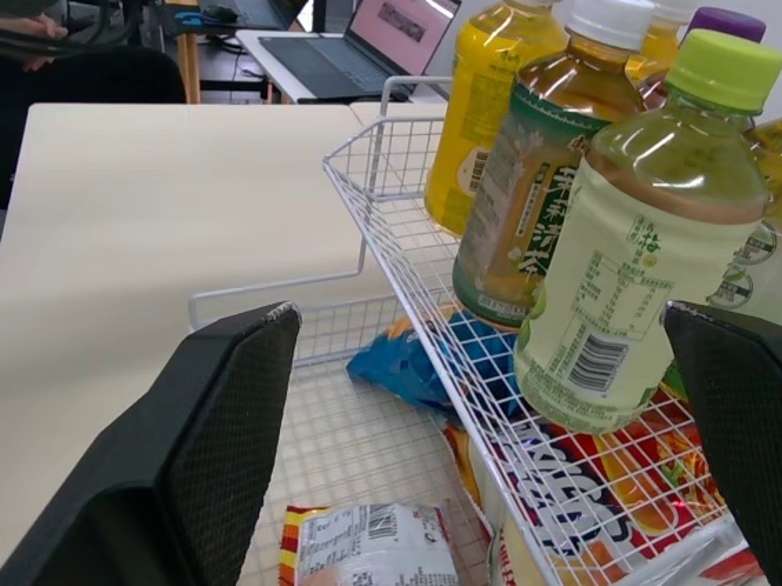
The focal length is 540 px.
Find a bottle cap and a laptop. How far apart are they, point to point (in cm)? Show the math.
Bottle cap: pixel (724, 69), depth ≈ 15.2 cm
Laptop: pixel (403, 17), depth ≈ 123.7 cm
Gap in the image plane ≈ 54.9 cm
Depth gap = 123.7 - 15.2 = 108.5 cm
Total distance = sqrt(gap in the image plane^2 + depth gap^2) = sqrt(54.9^2 + 108.5^2) = 121.6 cm
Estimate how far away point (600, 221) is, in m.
0.176
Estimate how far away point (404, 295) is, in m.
0.234
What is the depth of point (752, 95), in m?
0.154
